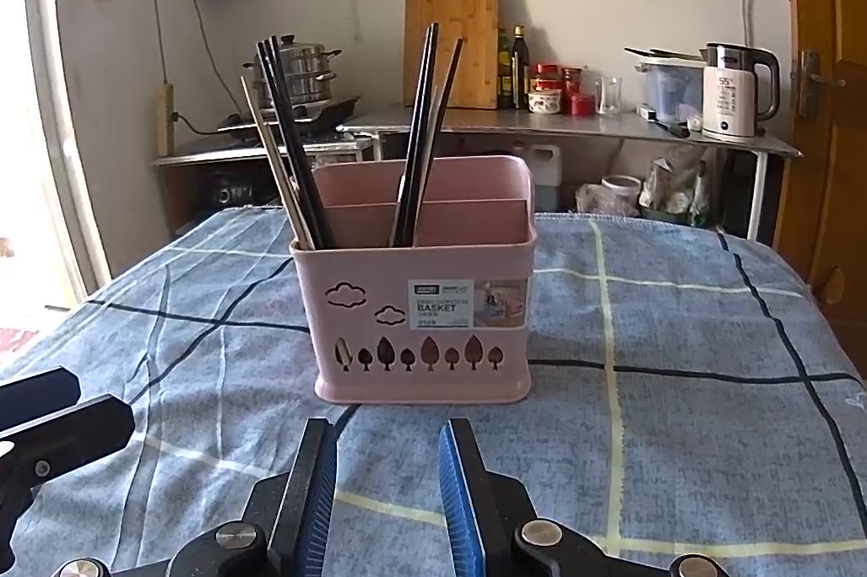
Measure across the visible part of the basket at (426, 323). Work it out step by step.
Actual size ≈ 13.6 cm
Edge pixels: (299, 280), (529, 280)
Apparent size = 529 - 299 = 230 px
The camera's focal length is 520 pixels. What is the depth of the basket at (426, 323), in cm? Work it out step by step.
Distance = focal length × actual size / apparent size = 520 × 13.6 / 230 = 30.7 cm
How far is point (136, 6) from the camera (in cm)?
125.7
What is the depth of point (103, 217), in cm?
134.3
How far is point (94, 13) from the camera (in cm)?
113.8
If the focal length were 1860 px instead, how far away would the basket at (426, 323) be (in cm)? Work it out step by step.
Distance = focal length × actual size / apparent size = 1860 × 13.6 / 230 = 110.0 cm
